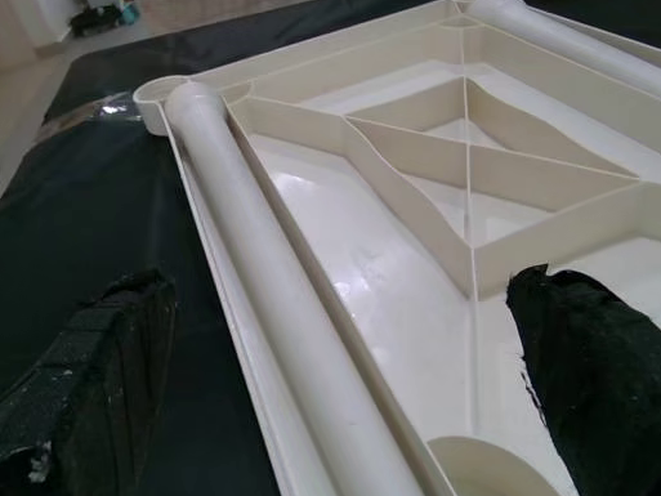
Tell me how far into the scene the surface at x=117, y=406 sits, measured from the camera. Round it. 7 centimeters.
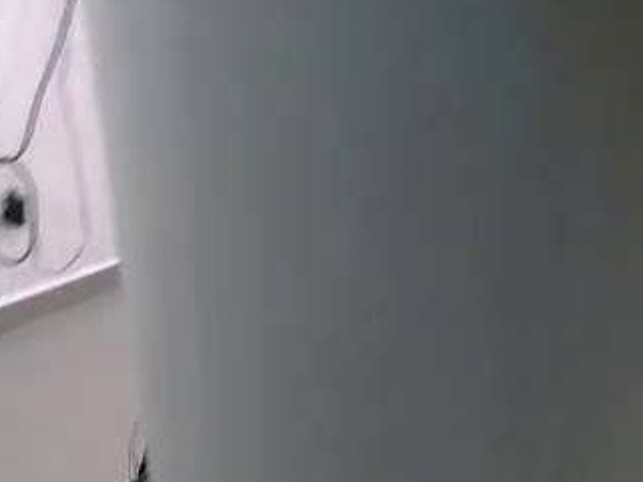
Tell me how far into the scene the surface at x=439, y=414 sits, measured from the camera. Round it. 5 centimeters.
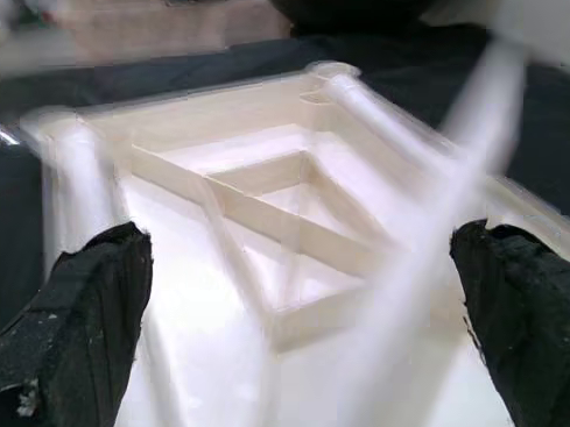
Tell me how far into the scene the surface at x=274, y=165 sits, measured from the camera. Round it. 42 centimeters.
